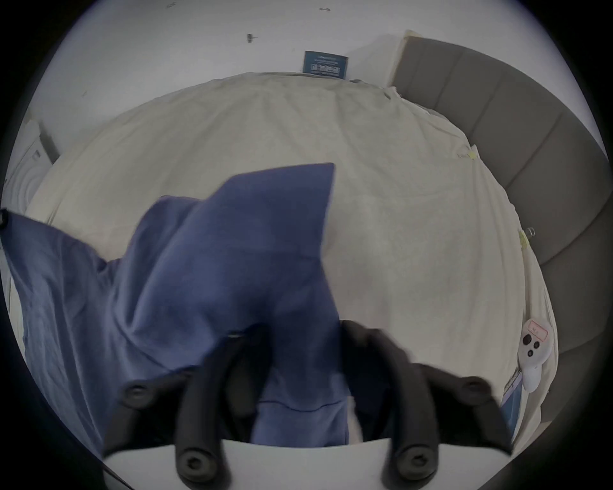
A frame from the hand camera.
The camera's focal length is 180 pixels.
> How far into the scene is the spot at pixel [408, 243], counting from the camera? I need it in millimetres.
139
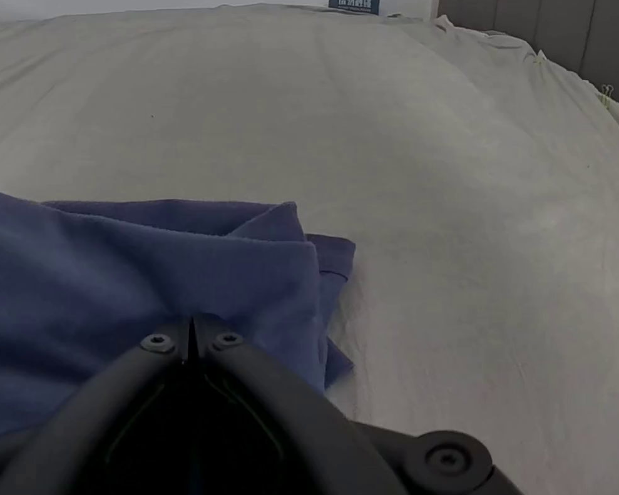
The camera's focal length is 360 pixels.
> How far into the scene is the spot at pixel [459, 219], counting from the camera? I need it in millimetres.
219
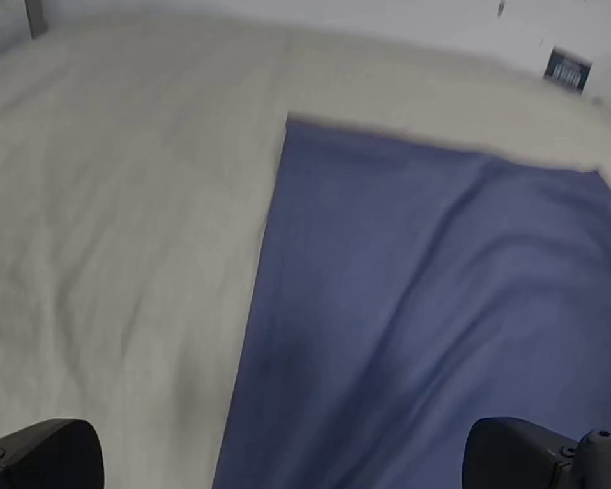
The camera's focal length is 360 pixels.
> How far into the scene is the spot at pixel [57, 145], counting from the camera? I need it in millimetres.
382
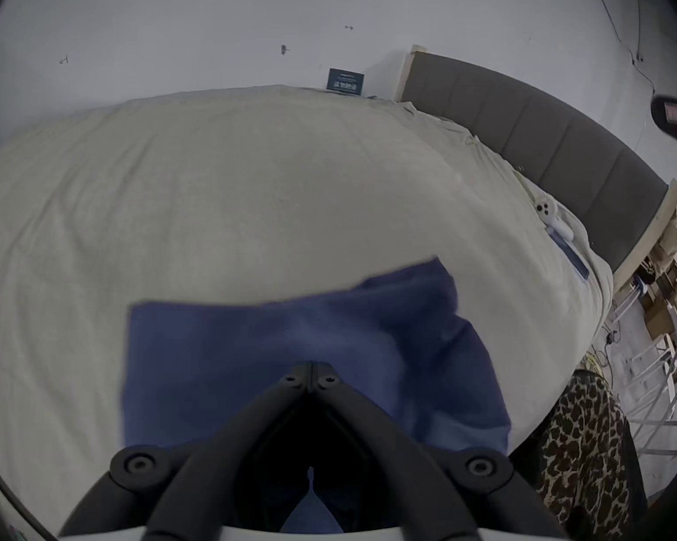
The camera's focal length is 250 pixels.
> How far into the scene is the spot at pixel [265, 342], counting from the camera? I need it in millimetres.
160
